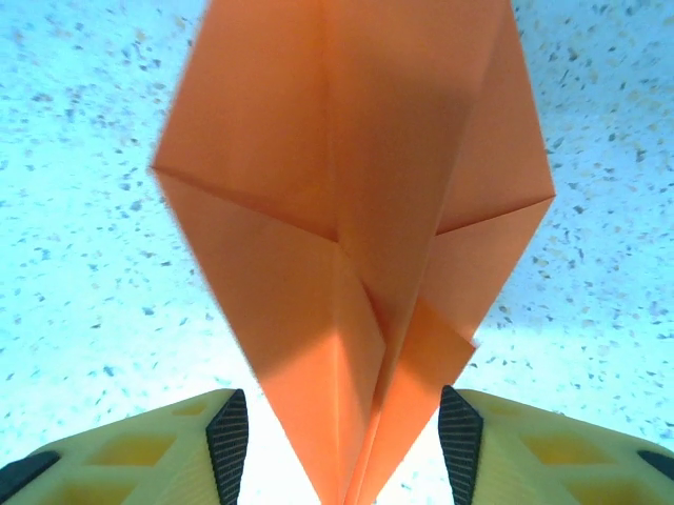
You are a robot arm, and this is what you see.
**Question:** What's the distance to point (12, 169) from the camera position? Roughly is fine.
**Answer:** Looks like 14cm.

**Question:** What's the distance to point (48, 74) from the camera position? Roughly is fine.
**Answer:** Looks like 13cm.

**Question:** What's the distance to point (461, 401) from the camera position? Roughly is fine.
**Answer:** Looks like 8cm.

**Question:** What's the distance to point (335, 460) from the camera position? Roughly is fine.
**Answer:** Looks like 12cm.

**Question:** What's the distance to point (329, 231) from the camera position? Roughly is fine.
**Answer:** Looks like 11cm.

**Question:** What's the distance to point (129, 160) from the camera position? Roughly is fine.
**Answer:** Looks like 13cm.

